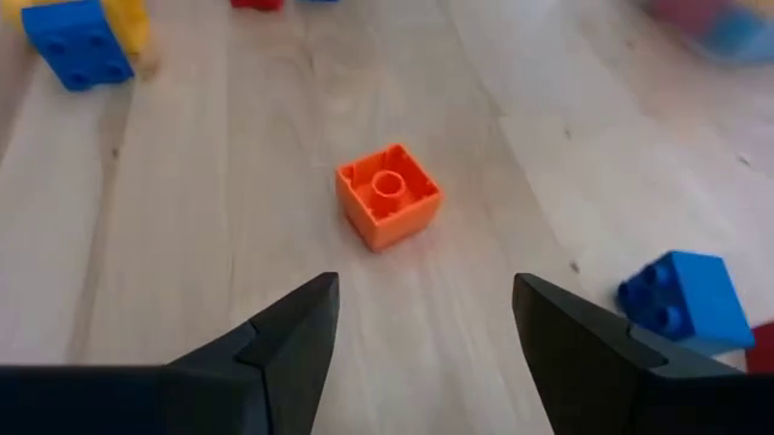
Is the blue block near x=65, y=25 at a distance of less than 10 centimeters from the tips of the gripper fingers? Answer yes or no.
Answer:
No
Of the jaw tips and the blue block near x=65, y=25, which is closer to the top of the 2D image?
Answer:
The blue block near x=65, y=25
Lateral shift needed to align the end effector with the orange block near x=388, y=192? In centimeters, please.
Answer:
1.1 centimeters to the left
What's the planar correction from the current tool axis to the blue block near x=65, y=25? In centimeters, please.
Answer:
15.5 centimeters to the left, then 7.5 centimeters up
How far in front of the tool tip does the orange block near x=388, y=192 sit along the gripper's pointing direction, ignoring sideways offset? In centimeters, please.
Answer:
5.9 centimeters
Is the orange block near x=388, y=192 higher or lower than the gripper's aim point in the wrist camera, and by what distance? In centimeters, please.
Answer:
0.9 centimeters up
